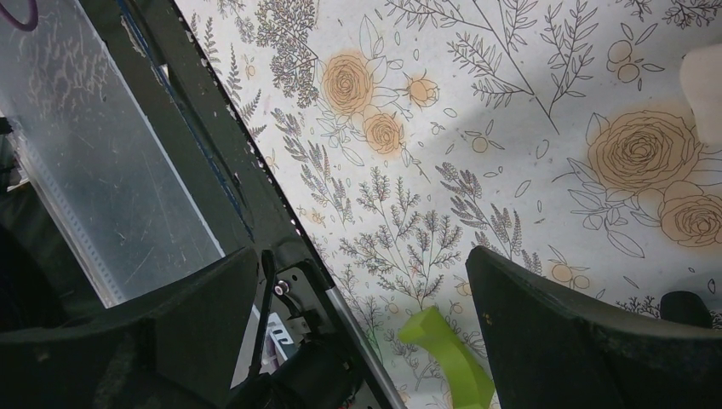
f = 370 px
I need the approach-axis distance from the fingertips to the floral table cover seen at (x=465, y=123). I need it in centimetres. 9.5
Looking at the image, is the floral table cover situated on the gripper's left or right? right
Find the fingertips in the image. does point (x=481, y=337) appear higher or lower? lower
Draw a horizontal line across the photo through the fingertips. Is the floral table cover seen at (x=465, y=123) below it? no
